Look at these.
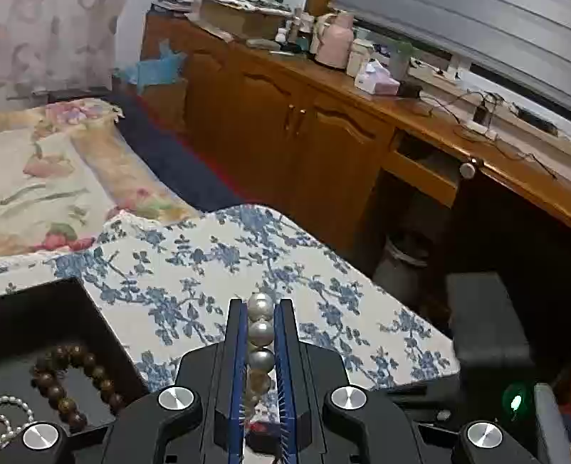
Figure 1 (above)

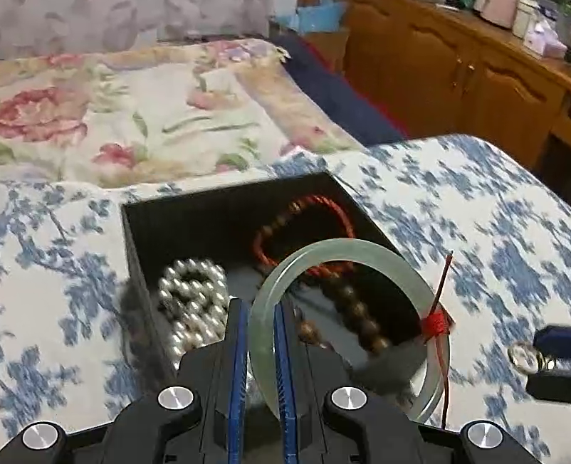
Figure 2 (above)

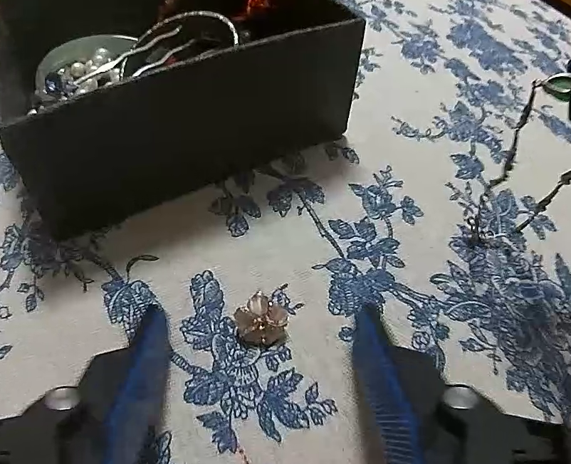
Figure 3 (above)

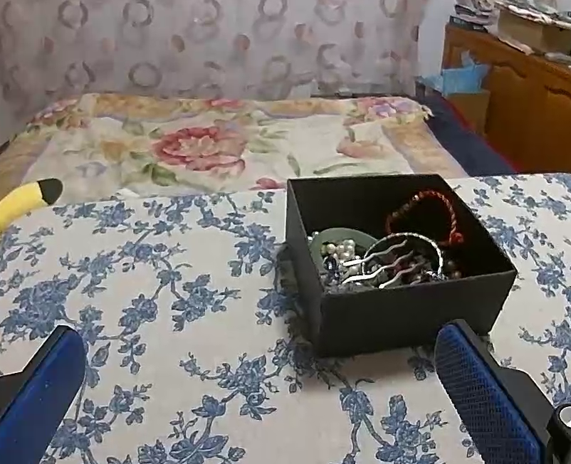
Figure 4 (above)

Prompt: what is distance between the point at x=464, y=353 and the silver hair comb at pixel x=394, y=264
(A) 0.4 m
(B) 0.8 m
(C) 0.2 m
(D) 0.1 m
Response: (C)

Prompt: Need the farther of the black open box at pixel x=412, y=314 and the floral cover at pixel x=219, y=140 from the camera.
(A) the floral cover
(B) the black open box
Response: (A)

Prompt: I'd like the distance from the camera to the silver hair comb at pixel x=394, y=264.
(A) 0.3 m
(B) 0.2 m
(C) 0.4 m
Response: (A)

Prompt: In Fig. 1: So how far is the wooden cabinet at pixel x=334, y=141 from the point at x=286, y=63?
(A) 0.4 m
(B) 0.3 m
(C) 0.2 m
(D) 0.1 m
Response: (A)

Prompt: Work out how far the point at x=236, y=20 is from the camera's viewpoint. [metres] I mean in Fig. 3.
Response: 0.2 m

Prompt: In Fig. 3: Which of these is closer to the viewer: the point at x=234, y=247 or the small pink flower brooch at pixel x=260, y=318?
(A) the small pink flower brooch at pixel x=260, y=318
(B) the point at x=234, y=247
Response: (A)

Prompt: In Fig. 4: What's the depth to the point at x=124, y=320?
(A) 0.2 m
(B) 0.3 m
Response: (B)

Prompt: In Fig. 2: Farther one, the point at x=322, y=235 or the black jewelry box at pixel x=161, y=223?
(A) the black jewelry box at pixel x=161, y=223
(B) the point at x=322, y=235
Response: (B)

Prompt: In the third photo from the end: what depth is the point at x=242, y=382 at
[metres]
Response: 0.1 m

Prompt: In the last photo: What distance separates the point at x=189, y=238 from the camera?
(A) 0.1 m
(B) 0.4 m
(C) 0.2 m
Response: (B)

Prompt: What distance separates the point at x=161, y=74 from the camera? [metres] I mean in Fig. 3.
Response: 0.1 m

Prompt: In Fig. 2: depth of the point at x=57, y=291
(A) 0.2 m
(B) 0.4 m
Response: (A)

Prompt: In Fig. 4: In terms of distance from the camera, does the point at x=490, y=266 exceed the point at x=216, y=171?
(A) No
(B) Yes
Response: (A)

